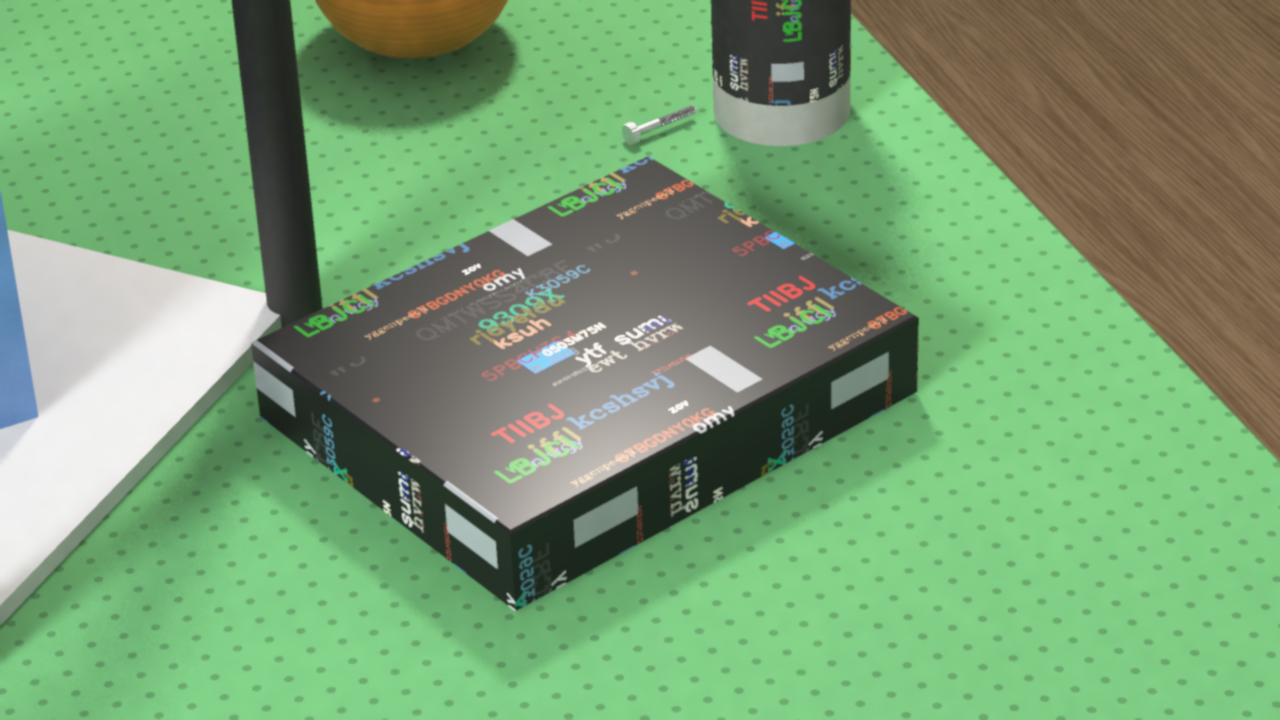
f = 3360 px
Q1. Say how far the bolt near x=635, y=131 is from the box near x=584, y=376. Give it in cm.
A1. 16.8

Q2. Estimate the real-world distance between point x=489, y=339 and point x=496, y=354. Give it in cm.
A2. 0.8

Q3. How far into the scene is the bolt near x=635, y=131, counting from the camera, in cm?
A3. 107.9

Q4. Which is at less depth: point x=837, y=10 or point x=814, y=543?
A4. point x=814, y=543

Q5. Tell me how far into the scene the box near x=584, y=376 sits, measured from the camera. Give it in cm.
A5. 93.1

Q6. For point x=1194, y=24 and point x=489, y=339, how much farther from the camera is the first, in cm?
A6. 142.2

Q7. Tell me the distance between the camera and point x=66, y=621. Give it in cm.
A7. 89.4

Q8. Camera distance of point x=496, y=354, in cm?
A8. 94.1

